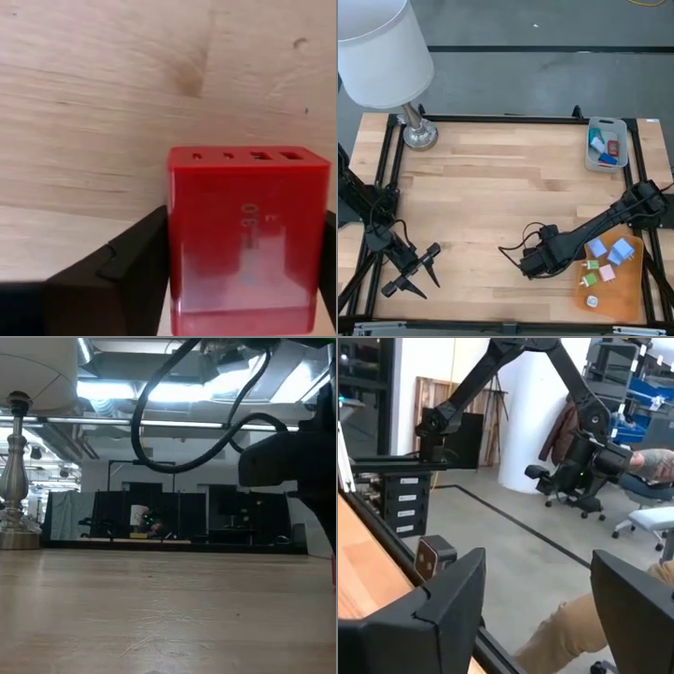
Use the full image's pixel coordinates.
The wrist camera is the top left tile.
> How much space is there between your fingertips and the red block at pixel [249, 238]? Answer in meters.
0.028 m
